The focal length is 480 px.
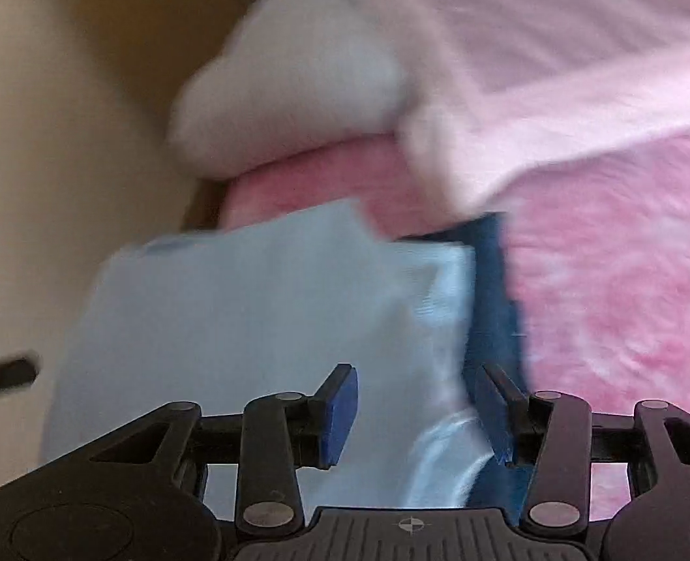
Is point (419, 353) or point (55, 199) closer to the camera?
point (419, 353)

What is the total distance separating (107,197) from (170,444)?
4.992 ft

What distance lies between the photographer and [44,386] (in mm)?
1110

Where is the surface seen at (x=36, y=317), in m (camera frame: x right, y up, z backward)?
(-0.843, -0.109, -1.126)

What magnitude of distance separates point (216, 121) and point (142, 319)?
0.372 m

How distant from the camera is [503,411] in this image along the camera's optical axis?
3.74 inches

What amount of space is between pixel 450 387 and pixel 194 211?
5.378ft

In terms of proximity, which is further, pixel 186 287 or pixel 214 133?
pixel 214 133

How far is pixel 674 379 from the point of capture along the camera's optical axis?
0.921 feet

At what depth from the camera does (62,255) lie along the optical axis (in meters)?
1.226

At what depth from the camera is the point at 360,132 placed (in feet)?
1.854

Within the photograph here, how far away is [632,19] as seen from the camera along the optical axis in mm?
314

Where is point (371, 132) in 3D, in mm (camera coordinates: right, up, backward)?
(29, 175, -557)

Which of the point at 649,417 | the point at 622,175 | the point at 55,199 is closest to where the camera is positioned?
the point at 649,417

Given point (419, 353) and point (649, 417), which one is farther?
point (419, 353)

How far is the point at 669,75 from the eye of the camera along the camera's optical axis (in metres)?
0.322

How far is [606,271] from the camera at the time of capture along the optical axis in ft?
1.143

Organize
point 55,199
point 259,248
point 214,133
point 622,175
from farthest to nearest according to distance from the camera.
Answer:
point 55,199 → point 214,133 → point 622,175 → point 259,248

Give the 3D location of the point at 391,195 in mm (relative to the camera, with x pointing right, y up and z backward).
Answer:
(48, 89, -502)

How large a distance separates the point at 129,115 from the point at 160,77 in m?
0.173

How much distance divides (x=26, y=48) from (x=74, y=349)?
129.9 centimetres

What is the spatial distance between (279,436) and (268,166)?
59.8 cm

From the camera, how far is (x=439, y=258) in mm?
261
